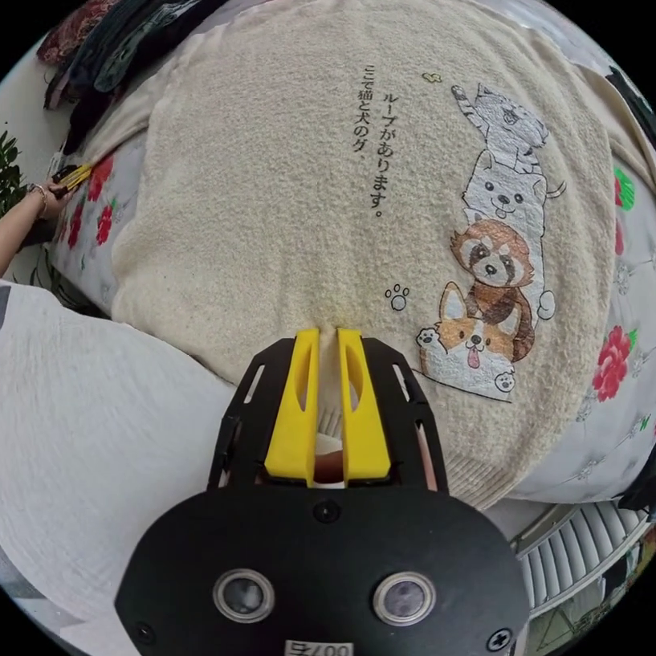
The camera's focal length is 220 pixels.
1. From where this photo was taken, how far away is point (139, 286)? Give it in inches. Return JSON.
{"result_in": 8.2}
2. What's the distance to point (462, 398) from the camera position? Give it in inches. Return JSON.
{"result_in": 5.9}
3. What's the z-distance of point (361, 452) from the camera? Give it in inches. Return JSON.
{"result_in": 2.4}
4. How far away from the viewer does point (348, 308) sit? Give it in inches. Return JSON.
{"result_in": 6.4}
